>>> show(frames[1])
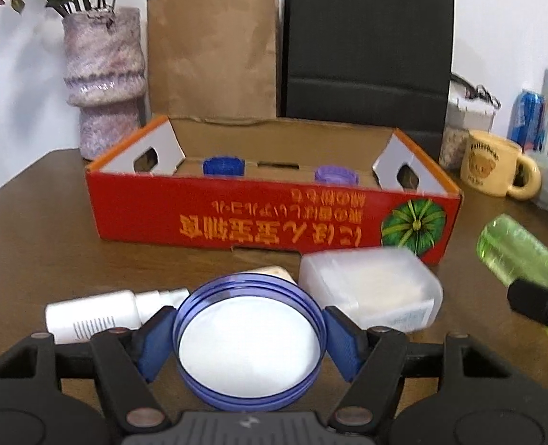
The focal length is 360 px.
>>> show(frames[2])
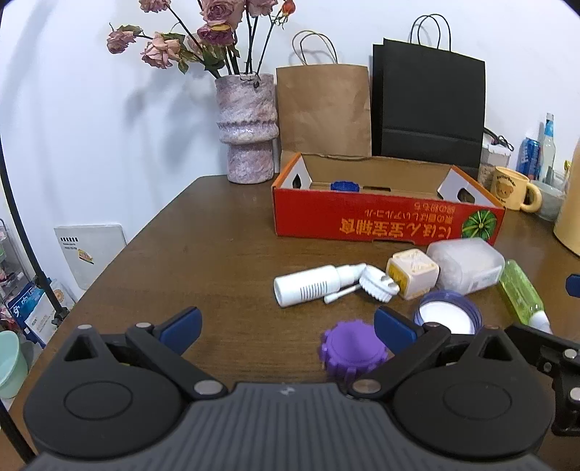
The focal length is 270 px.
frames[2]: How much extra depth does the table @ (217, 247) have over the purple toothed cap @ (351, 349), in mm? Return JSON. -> {"estimate_mm": 172}
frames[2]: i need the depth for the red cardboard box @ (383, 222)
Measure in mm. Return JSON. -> {"estimate_mm": 336}
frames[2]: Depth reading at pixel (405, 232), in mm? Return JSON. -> {"estimate_mm": 337}
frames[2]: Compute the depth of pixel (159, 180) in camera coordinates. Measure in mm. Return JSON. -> {"estimate_mm": 719}
